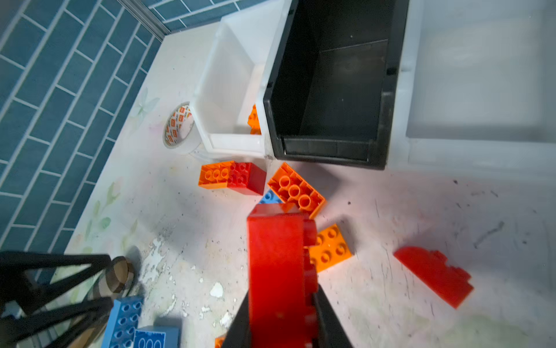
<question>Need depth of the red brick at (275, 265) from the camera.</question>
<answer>Around 2.6 inches.</answer>
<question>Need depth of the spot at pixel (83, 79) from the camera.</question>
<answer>Around 19.2 inches.</answer>
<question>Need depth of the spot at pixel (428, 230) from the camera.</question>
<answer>Around 7.1 inches.</answer>
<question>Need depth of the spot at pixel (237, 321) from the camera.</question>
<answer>Around 2.8 inches.</answer>
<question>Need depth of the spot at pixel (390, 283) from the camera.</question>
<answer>Around 7.1 inches.</answer>
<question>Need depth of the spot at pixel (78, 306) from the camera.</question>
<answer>Around 6.4 inches.</answer>
